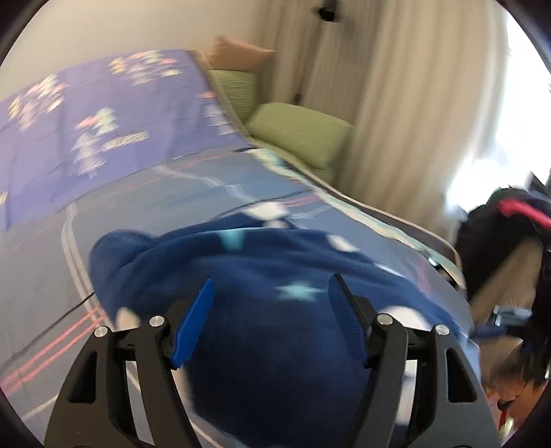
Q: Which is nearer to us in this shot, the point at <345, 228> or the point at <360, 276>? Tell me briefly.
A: The point at <360, 276> is closer to the camera.
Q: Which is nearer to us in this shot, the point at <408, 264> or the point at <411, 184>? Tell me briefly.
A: The point at <408, 264> is closer to the camera.
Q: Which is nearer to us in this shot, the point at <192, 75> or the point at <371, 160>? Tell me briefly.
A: The point at <192, 75> is closer to the camera.
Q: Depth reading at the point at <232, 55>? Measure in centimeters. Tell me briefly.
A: Its depth is about 93.5cm.
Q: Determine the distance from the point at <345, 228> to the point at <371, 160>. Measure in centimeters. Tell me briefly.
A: 80.3cm or so.
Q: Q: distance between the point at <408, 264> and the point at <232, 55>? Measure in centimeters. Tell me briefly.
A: Roughly 131.7cm in a straight line.
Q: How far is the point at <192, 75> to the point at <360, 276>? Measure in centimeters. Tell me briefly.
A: About 115.7cm, straight-line.
